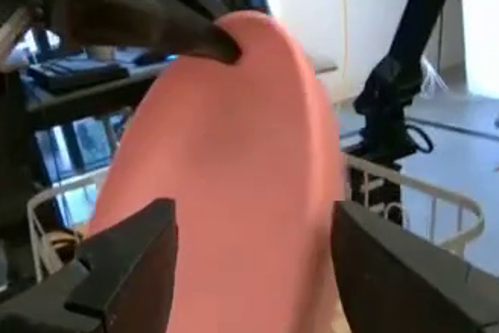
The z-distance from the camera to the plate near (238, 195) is 0.209 metres.
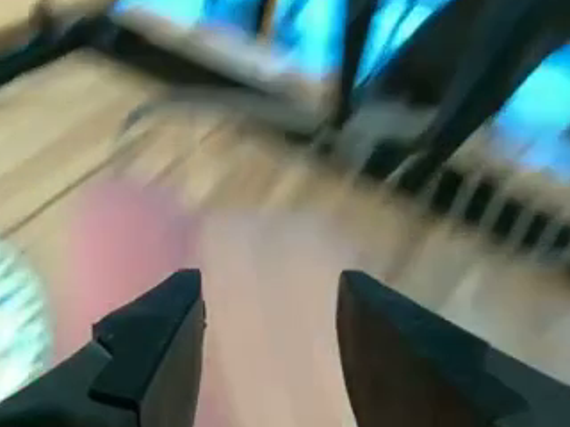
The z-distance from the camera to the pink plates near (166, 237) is 0.466 metres.
